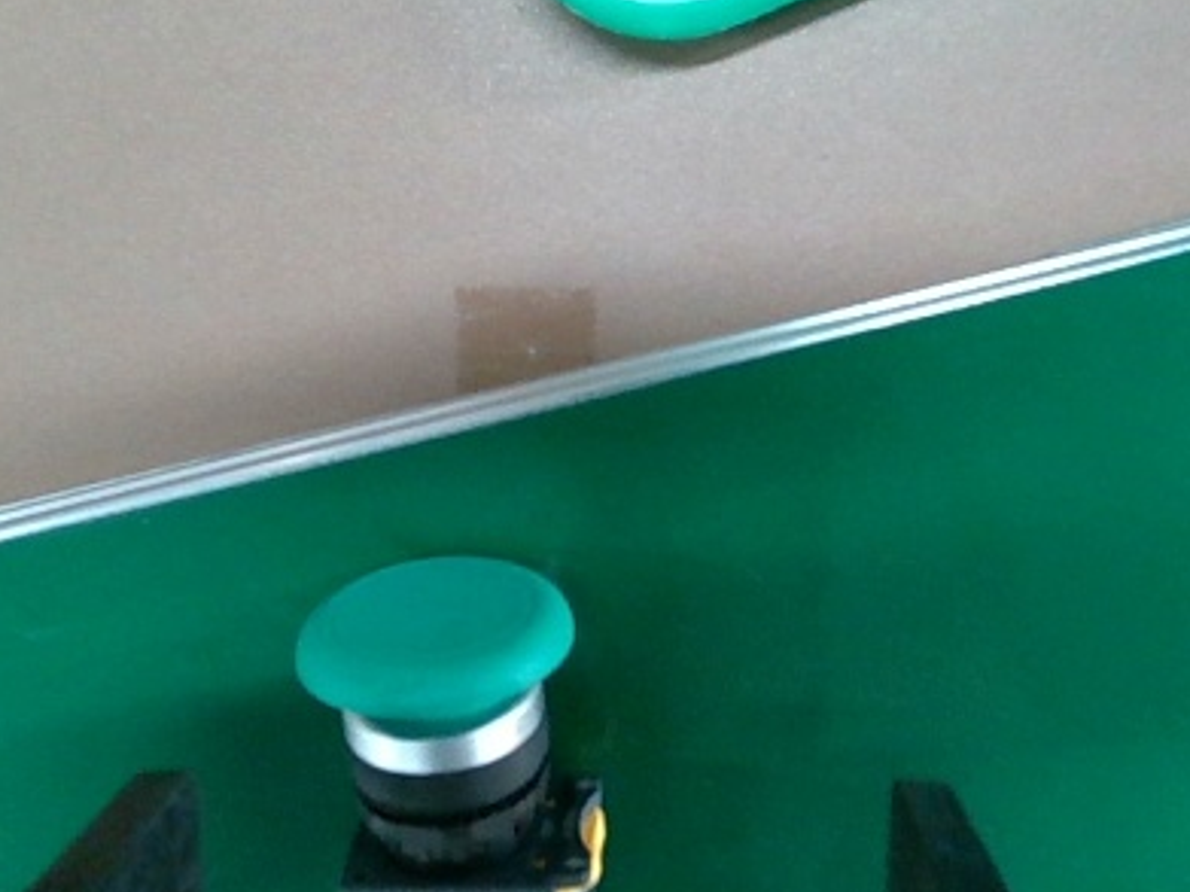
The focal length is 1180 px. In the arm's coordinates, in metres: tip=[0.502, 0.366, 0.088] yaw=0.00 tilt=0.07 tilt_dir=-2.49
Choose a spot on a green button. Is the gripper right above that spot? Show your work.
Green button: pixel (430, 643)
Spot straight below the gripper: (557, 794)
Offset right in the picture ≈ -0.017 m
Offset up in the picture ≈ 0.023 m
Picture right, in the arm's axes = (cos(yaw), sin(yaw)) = (cos(0.00), sin(0.00)) = (1.000, 0.000)
Picture up, in the arm's axes = (-sin(yaw), cos(yaw)) = (0.000, 1.000)
Move = offset right * picture right + offset up * picture up = -0.017 * (1.000, 0.000) + 0.023 * (0.000, 1.000) = (-0.017, 0.023) m
Goal = tip + move = (0.502, 0.366) + (-0.017, 0.023) = (0.485, 0.389) m
Length of the move = sqrt((-0.017)^2 + 0.023^2) = 0.029 m
Lined up (within 0.02 m)? 0.029 >= 0.02, so no
